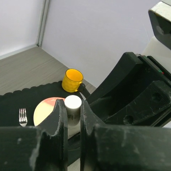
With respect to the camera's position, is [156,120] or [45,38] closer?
[156,120]

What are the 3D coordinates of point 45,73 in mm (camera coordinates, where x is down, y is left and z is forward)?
(-64, 210, 722)

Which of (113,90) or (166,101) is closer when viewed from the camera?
(166,101)

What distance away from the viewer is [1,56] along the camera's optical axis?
0.69m

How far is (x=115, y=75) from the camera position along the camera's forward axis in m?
0.16

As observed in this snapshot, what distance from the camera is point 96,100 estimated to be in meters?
0.16

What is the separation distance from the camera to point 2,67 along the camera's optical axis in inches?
25.14

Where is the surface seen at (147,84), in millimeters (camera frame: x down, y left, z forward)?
(-1, -62, 144)

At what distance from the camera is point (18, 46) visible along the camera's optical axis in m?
0.78

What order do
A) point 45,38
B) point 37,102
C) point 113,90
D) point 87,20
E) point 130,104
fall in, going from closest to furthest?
point 130,104 < point 113,90 < point 37,102 < point 87,20 < point 45,38

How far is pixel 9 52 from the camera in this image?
28.80 inches

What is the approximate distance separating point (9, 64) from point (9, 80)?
0.12m

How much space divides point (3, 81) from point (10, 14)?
0.31 meters

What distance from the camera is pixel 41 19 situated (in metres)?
0.79

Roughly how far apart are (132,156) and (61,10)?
0.82 m

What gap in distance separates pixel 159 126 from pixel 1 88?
597 mm

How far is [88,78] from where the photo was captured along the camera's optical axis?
84.9cm

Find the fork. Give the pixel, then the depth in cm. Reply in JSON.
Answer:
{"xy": [22, 117], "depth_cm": 50.4}
